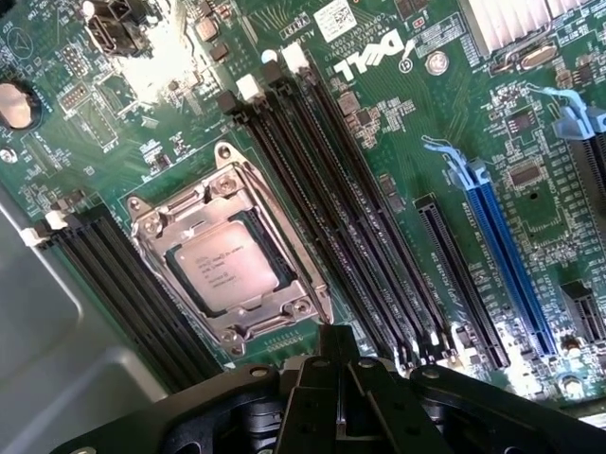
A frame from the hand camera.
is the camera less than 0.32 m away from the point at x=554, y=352 Yes.
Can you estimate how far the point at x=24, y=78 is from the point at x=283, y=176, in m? 0.129
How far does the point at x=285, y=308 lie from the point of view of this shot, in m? 0.184
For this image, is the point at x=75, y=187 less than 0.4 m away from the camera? Yes.
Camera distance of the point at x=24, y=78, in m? 0.169
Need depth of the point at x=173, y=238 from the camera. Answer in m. 0.178
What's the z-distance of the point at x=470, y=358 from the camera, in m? 0.181
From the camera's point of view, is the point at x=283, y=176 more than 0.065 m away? Yes.
